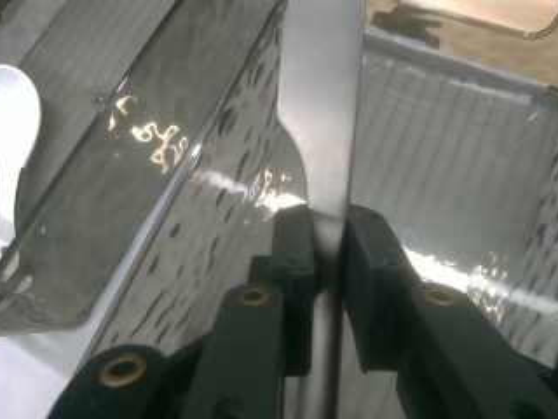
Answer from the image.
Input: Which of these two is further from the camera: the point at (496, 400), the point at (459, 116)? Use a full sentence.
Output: From the camera's viewpoint, the farther of the point at (496, 400) and the point at (459, 116) is the point at (459, 116).
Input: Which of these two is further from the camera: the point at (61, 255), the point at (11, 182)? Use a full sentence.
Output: From the camera's viewpoint, the farther of the point at (61, 255) and the point at (11, 182) is the point at (11, 182).
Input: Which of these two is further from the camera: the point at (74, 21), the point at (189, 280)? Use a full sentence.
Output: From the camera's viewpoint, the farther of the point at (74, 21) and the point at (189, 280) is the point at (74, 21).
